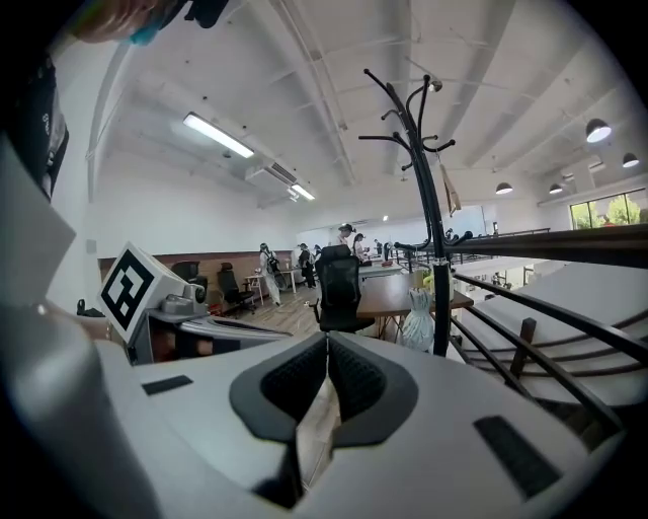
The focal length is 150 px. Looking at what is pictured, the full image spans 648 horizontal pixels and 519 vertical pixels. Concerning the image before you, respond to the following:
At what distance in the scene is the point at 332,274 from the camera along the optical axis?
170.5 centimetres

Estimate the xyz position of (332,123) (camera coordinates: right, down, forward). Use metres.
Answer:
(0.096, -2.367, 2.156)

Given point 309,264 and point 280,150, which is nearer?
point 280,150

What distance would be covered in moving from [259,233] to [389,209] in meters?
3.957

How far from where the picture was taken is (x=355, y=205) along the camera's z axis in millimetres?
4605

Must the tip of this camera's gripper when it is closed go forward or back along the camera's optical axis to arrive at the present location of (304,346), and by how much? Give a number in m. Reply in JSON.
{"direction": "back", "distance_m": 0.025}

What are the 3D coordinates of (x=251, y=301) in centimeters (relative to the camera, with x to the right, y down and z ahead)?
(-183.7, 104.5, 343.2)

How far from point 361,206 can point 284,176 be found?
258.9 centimetres

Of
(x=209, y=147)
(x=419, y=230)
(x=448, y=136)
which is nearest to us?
(x=209, y=147)

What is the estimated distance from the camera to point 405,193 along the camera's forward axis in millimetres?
4205

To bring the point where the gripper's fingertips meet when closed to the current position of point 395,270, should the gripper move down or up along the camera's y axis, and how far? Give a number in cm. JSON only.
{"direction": "down", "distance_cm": 10.5}

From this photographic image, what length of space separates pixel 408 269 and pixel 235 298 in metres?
3.488

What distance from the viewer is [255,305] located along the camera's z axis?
349.7cm

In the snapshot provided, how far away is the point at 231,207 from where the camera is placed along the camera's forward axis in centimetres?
333.4

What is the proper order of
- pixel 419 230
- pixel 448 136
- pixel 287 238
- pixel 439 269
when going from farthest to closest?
1. pixel 287 238
2. pixel 419 230
3. pixel 448 136
4. pixel 439 269

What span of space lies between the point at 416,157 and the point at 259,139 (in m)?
3.130

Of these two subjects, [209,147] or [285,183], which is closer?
[209,147]

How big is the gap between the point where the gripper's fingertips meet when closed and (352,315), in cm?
144.9

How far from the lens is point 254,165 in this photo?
2587 mm

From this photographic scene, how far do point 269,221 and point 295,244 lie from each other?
1155 millimetres

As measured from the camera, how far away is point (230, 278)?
3.086 metres

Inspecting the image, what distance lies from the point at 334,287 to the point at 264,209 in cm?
392.9

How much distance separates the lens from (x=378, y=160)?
351.0cm

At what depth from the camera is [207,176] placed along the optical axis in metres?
2.652

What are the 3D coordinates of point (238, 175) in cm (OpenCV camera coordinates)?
(-206.4, -193.0, 301.8)

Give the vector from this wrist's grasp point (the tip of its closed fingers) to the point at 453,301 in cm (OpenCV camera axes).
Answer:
(62.6, 15.8, 50.6)

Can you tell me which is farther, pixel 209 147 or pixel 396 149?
pixel 396 149
